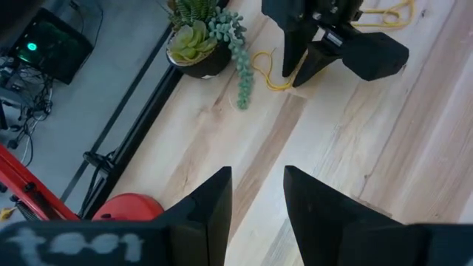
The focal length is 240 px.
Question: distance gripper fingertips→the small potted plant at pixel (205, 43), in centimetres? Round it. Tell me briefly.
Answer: That's about 26 centimetres.

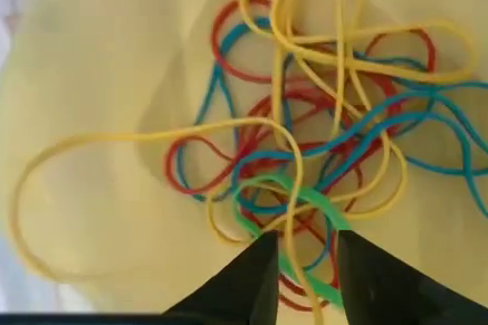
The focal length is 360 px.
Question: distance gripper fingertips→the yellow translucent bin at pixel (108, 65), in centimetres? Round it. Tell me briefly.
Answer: That's about 12 centimetres.

